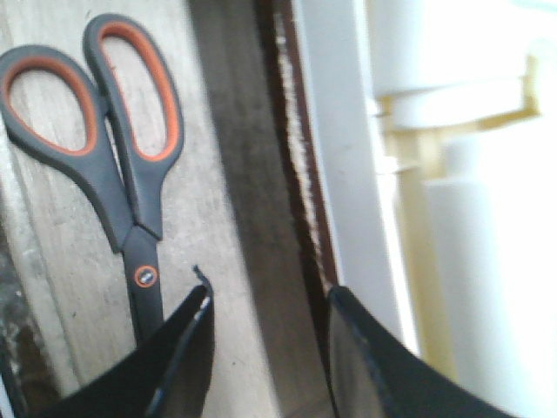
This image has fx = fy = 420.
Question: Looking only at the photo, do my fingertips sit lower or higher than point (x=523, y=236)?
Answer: lower

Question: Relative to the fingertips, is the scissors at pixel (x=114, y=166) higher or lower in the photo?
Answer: higher

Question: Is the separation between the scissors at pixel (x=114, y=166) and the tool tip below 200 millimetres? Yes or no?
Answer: yes

